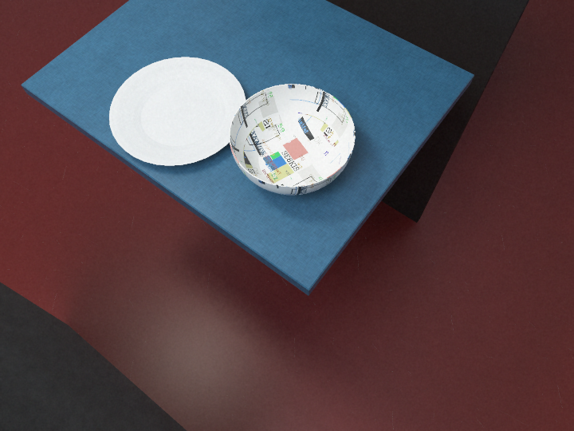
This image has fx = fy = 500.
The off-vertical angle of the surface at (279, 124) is 49 degrees.
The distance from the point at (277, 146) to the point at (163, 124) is 22.1 centimetres.
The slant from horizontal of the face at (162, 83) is 17 degrees.
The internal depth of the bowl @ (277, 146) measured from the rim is 7.7 centimetres.
